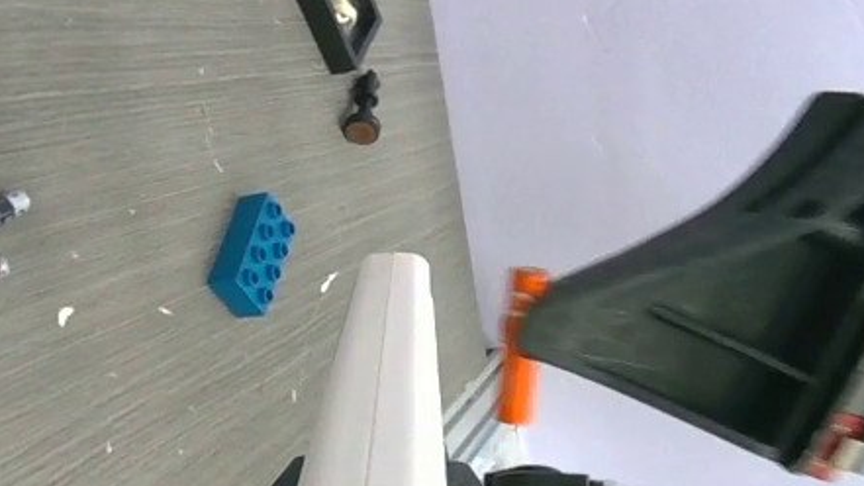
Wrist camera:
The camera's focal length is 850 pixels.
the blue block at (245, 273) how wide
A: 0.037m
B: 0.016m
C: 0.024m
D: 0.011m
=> A
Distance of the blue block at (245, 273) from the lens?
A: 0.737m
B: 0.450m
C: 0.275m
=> B
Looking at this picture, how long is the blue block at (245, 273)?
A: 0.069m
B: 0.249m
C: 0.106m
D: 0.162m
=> A
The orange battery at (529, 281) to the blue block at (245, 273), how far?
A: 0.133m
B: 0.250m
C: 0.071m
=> B
